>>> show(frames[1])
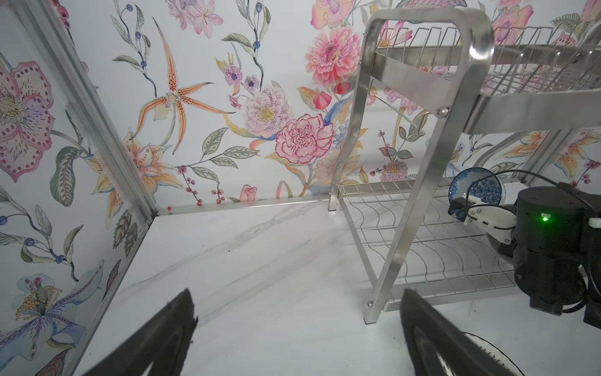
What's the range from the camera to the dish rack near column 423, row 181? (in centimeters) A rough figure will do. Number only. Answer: 20
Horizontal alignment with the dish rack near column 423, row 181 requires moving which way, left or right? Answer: right
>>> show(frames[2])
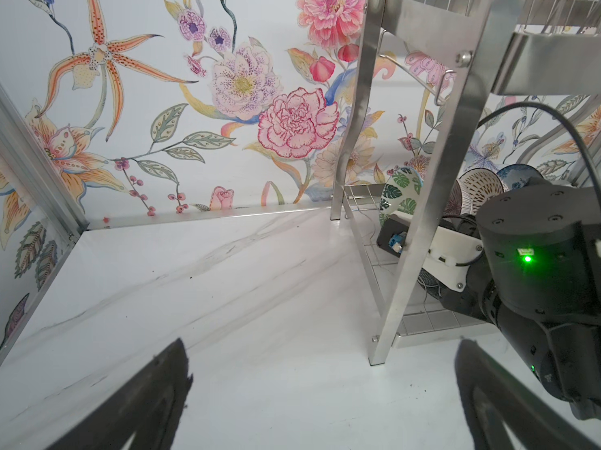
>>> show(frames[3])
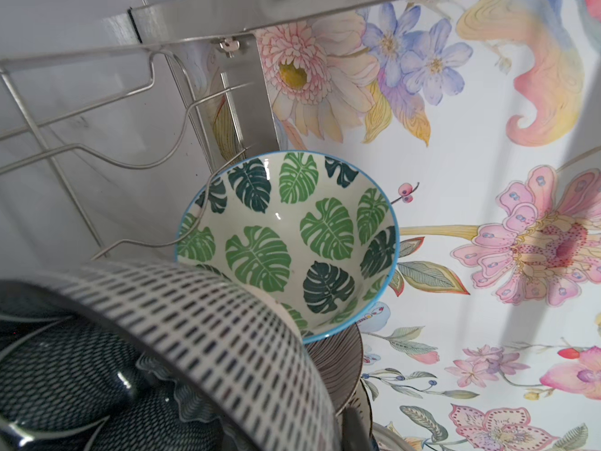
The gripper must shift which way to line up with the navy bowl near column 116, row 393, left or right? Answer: left
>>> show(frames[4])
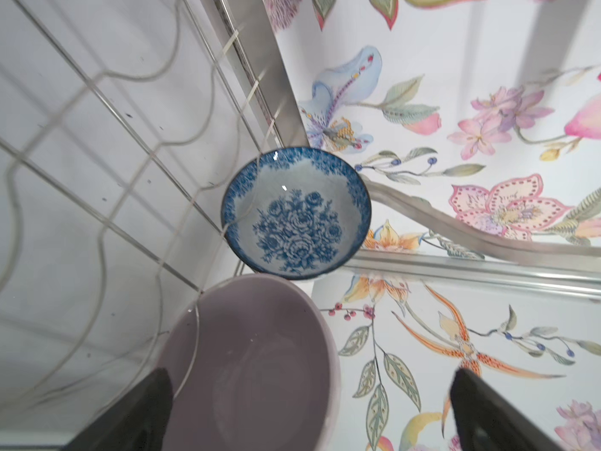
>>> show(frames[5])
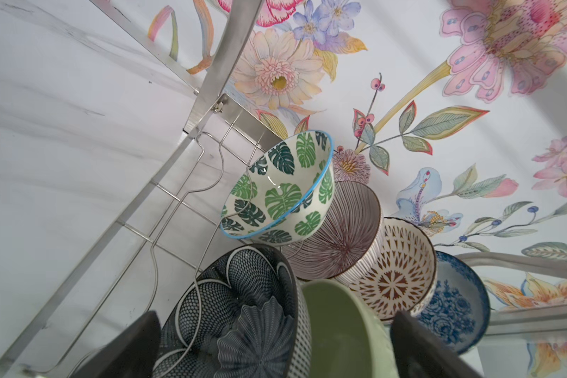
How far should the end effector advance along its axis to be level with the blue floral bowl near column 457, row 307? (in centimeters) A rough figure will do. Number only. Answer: 12
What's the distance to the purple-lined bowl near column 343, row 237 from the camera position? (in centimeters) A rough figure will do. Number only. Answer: 26
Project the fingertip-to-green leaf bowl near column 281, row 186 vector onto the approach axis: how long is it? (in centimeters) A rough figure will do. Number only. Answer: 18
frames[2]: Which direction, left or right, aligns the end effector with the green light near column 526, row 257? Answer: right
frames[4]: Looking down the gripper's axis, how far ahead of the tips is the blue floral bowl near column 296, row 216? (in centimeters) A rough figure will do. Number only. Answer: 18
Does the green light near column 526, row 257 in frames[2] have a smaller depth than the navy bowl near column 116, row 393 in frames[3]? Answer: Nope.
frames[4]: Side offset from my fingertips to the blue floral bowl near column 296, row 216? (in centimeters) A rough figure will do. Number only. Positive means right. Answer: -1
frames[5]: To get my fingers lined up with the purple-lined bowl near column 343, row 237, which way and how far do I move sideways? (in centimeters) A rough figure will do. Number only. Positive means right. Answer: +8
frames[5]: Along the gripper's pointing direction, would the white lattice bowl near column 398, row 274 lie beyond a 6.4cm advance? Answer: Yep.
